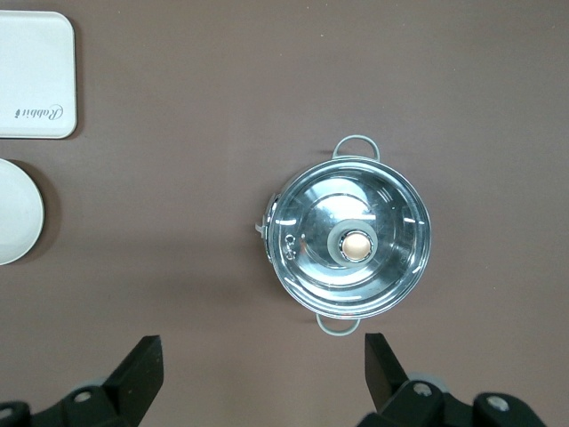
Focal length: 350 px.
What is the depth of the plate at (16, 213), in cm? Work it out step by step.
True span ≈ 15.8 cm
Opposite edges: (22, 170), (22, 256)
Apparent span = 256 - 170 = 86 px
Depth = focal length · true span / apparent span = 350 · 15.8 / 86 = 64.3 cm
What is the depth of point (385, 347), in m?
0.132
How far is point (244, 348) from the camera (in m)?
0.659
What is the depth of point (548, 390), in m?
0.662
